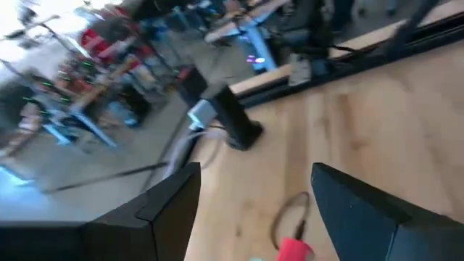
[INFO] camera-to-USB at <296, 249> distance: 10.1 inches
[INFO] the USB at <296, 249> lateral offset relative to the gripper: 2.3 inches right
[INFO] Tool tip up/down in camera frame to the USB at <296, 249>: Down
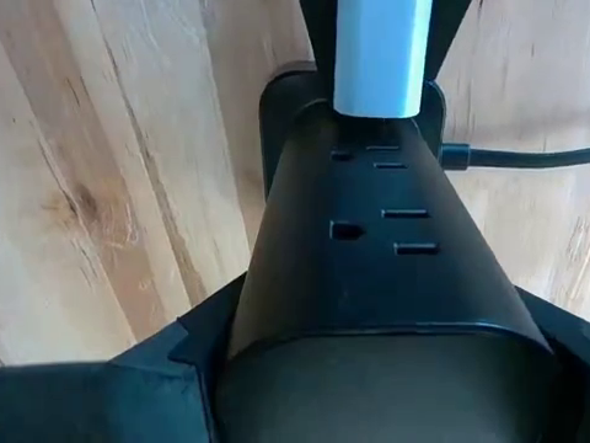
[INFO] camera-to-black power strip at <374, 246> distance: 2.9 inches
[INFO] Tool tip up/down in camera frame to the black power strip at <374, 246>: Up
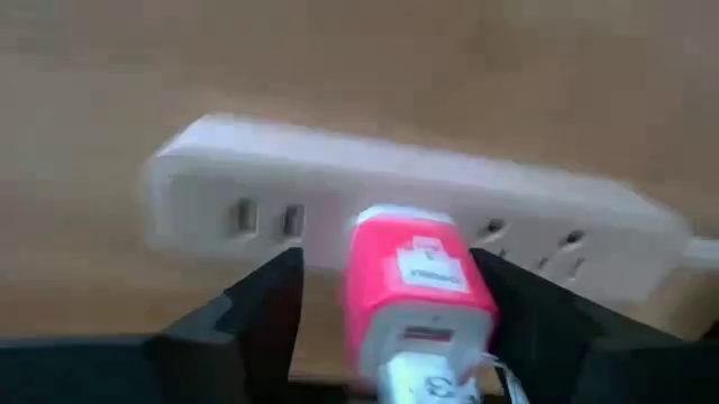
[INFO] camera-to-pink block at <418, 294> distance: 2.8 inches
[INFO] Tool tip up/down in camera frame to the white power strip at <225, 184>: Up
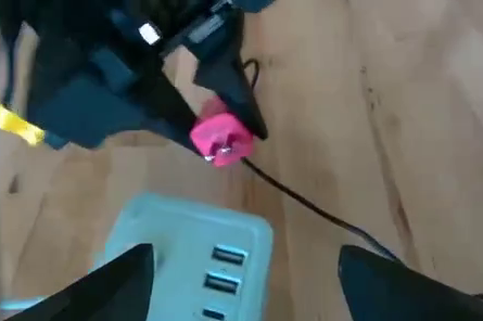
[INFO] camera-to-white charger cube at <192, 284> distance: 5.4 inches
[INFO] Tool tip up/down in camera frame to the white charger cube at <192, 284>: Down
